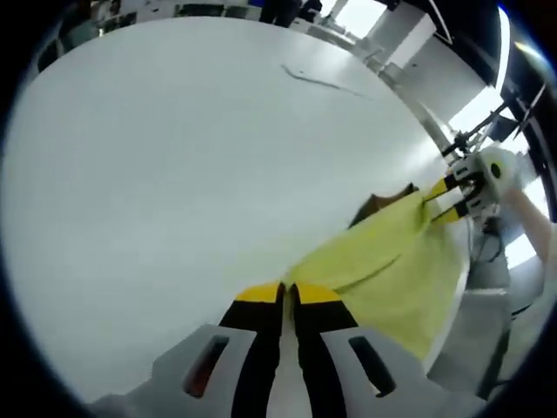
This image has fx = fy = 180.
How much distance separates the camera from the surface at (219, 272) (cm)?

11.4 cm

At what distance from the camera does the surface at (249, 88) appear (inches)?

8.4 in

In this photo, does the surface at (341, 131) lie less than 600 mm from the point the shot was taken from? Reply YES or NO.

YES

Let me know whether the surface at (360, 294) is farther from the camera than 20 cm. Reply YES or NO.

NO

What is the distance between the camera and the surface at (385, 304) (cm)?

14.0 cm

